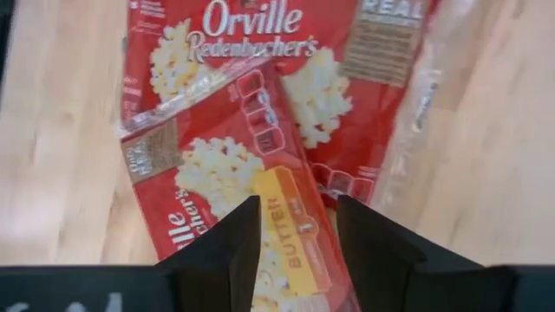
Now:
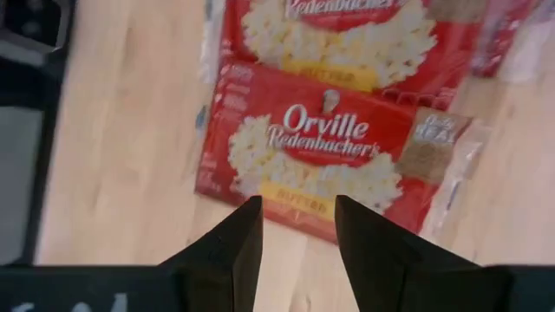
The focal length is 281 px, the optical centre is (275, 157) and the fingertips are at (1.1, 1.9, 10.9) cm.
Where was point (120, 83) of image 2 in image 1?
[61, 18]
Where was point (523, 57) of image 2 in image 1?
out of view
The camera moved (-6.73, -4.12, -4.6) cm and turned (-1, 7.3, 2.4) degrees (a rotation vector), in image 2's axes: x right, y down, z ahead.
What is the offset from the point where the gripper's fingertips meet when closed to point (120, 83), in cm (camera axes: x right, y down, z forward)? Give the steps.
Match in image 1: (61, 18)
Lens distortion: small
Without the rotation = (61, 18) rotated by (1, -7.3, -2.4) degrees = (-11, 6)
Parallax in x = -11 − 120 = -131 px
Pixels from centre = -11 − 275 = -286 px
Depth = (focal length × move right − pixels from centre × move ahead) ÷ parallax = (281 × (-6.73) − (-286) × (-4.6)) ÷ (-131) = (-1891.13 − 1315.6) ÷ (-131) = -3206.73 ÷ (-131) = 24.5 cm
Right of the camera = (x − centre x) × depth ÷ focal length = (120 − 275) × 24.5 ÷ 281 = -13.5 cm
Down from the camera = (y − centre y) × depth ÷ focal length = (83 − 157) × 24.5 ÷ 281 = -6.5 cm
From the fingertips = (right, down, depth) − fingertips = (-13.5, -6.5, 24.5) − (1.1, 1.9, 10.9) = (-14.6, -8.4, 13.6) cm
Would closing now pinch that exact spot? no
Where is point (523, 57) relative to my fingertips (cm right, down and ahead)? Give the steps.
Match in image 1: out of view, so can't triangulate
Estimated depth ≈ 17.4 cm
Right of the camera ≈ 15.5 cm
Down from the camera ≈ -6.3 cm
From the fingertips = (right, down, depth) − fingertips = (15.5, -6.3, 17.4) − (1.1, 1.9, 10.9) = (14.4, -8.2, 6.5) cm
Would closing now pinch that exact spot? no
